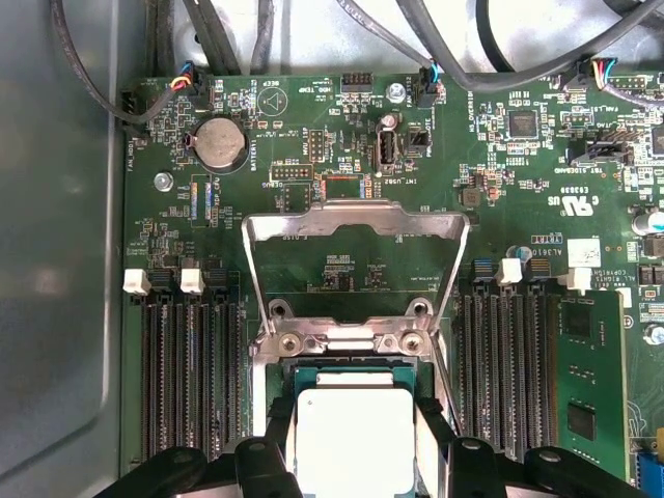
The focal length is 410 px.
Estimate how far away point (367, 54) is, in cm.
18.3
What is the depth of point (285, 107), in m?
0.17
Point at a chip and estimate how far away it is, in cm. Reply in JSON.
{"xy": [522, 121], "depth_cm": 16.6}
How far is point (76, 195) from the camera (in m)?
0.14
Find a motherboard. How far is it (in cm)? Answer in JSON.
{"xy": [552, 166], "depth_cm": 16.6}
